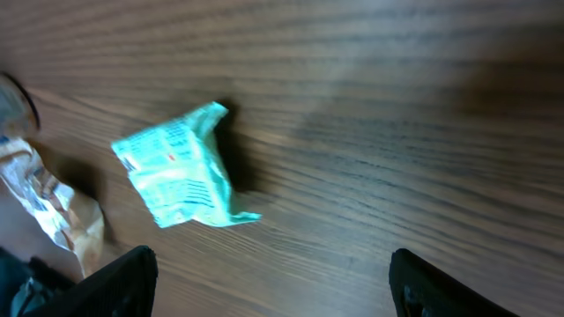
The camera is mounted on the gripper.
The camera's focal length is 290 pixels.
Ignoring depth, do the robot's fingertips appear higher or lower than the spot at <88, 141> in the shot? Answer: lower
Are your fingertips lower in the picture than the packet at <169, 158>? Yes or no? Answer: yes
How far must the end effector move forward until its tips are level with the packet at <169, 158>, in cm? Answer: 8.1
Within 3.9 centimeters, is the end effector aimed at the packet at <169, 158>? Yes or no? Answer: no
